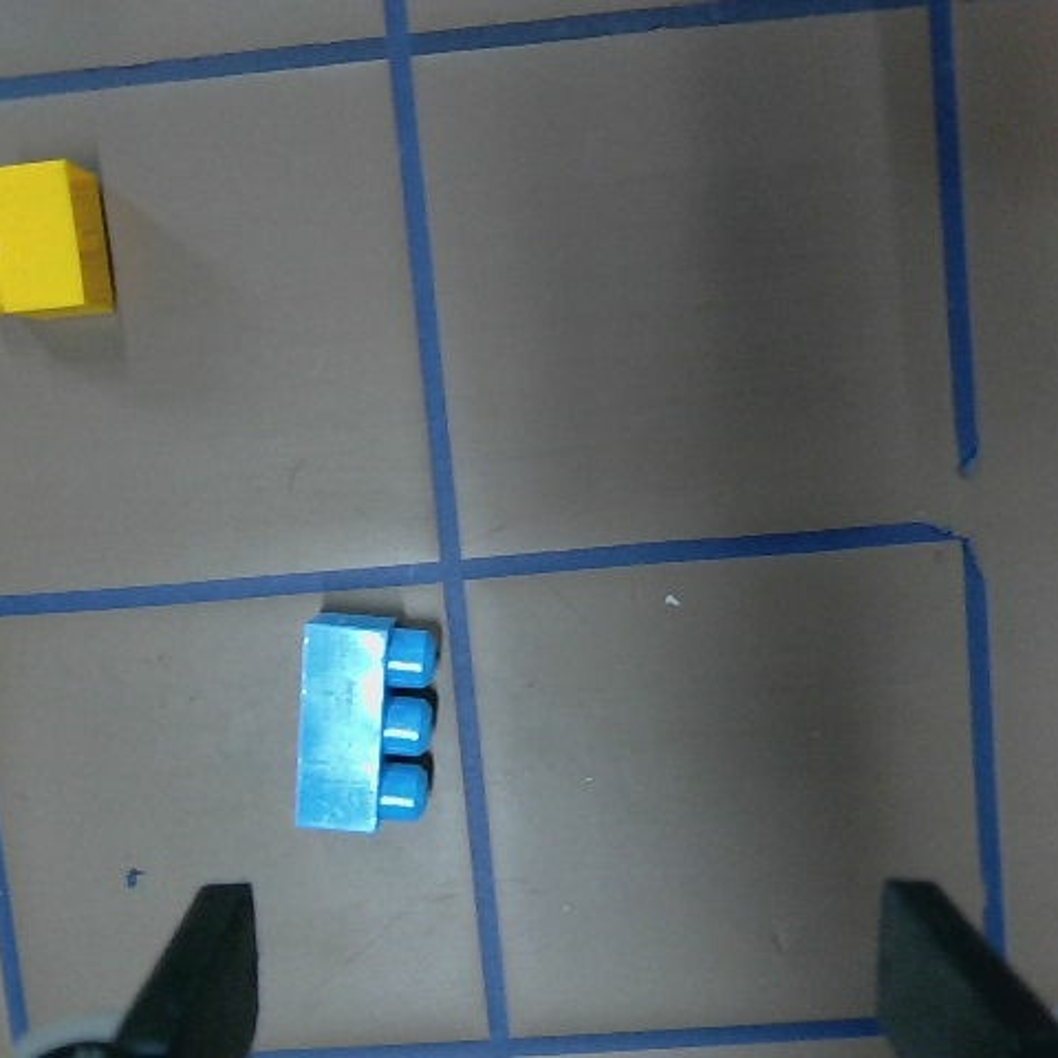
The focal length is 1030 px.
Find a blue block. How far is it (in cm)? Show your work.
Position in the image: (353, 726)
Edges: (357, 829), (371, 618)
Size in pixels = sqrt((371 - 357)**2 + (829 - 618)**2) = 211 px
Physical size ~ 9.9 cm
Distance = focal length * physical size / size in pixels = 1030 * 9.9 / 211 = 48.3 cm
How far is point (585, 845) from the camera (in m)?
0.509
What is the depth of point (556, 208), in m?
0.472
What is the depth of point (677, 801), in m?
0.504
